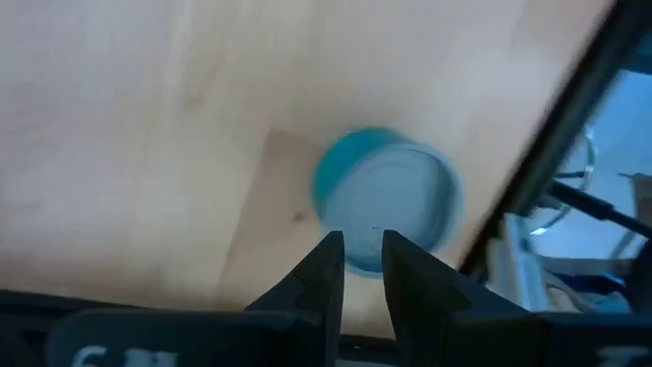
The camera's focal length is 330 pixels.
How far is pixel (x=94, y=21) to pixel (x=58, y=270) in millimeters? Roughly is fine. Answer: about 112 mm
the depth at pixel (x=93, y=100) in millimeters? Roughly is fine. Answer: about 129 mm
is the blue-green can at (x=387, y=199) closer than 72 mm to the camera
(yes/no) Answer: no
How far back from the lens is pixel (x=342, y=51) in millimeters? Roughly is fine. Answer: about 145 mm
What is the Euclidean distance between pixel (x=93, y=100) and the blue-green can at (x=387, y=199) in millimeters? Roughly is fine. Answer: about 127 mm
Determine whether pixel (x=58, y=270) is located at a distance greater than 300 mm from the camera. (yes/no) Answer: no
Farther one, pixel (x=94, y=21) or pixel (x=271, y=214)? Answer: pixel (x=271, y=214)
